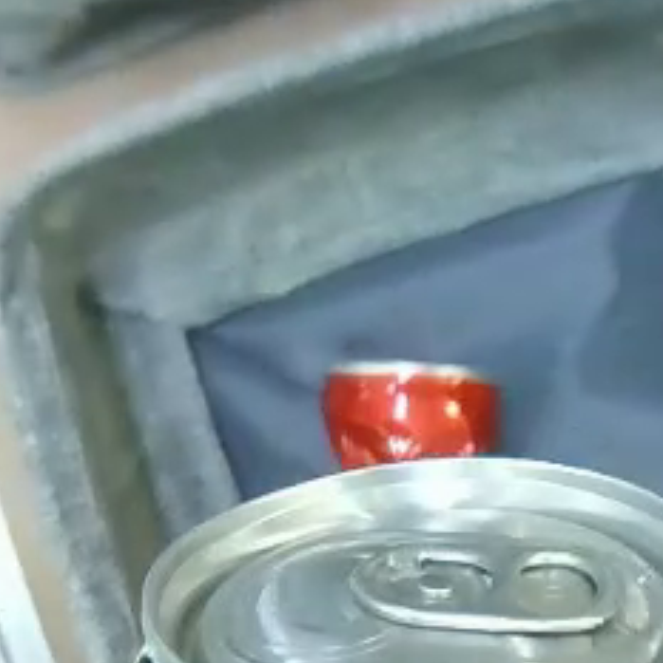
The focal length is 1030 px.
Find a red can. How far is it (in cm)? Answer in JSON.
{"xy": [391, 414], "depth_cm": 27.5}
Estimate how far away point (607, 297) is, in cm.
31.8
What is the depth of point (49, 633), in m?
0.344
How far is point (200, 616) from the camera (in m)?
0.116
